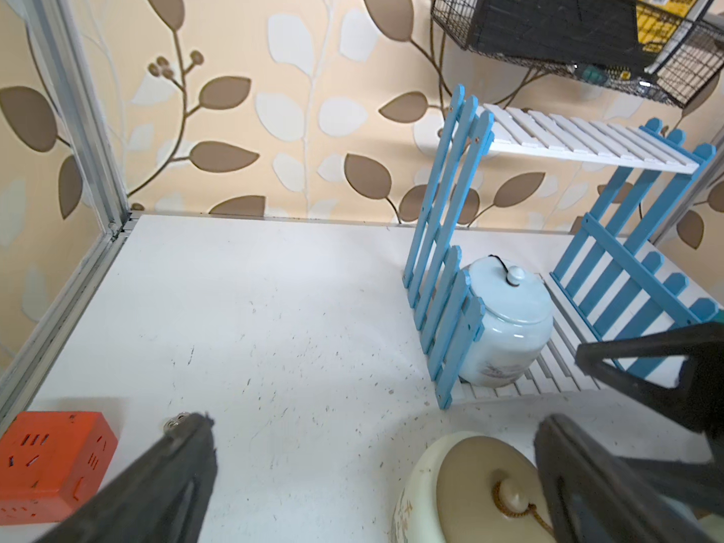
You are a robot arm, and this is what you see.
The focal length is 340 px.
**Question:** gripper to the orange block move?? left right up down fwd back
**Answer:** Left 0.249 meters, down 0.167 meters, forward 0.091 meters

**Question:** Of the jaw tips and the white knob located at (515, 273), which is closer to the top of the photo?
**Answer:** The white knob located at (515, 273)

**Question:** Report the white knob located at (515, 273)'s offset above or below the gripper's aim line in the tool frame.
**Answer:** Down 0.114 meters

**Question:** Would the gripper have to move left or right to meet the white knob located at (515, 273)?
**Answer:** Right

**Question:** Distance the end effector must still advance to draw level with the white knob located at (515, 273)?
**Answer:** 0.257 meters

